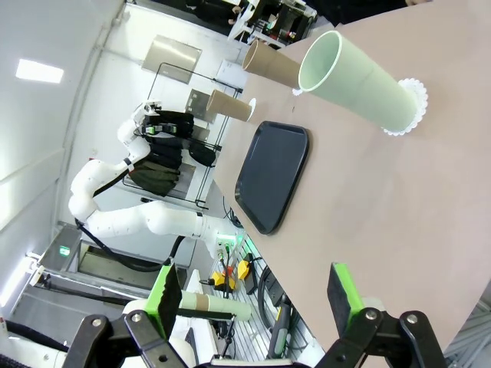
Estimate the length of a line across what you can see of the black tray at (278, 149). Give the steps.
Actual size ≈ 26.2 cm
Opposite edges: (251, 220), (289, 125)
Apparent size = sqrt((289 - 251)^2 + (220 - 125)^2) = 102 px
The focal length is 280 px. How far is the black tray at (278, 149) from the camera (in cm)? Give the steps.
Distance = focal length * actual size / apparent size = 280 * 26.2 / 102 = 71.9 cm
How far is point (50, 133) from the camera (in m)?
2.92
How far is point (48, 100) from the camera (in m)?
2.55
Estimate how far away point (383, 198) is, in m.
0.36
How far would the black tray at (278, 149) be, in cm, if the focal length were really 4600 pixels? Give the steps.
Distance = focal length * actual size / apparent size = 4600 * 26.2 / 102 = 1181.6 cm
